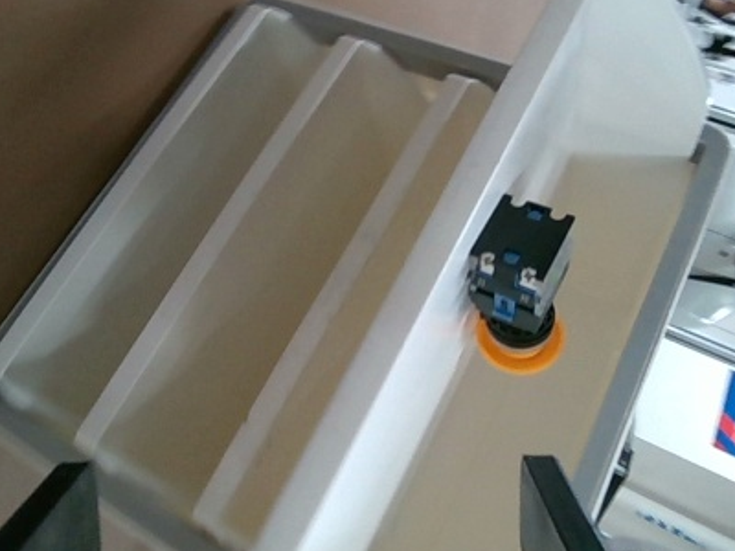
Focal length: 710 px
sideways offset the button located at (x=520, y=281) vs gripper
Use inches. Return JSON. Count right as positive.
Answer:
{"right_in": 2.8}
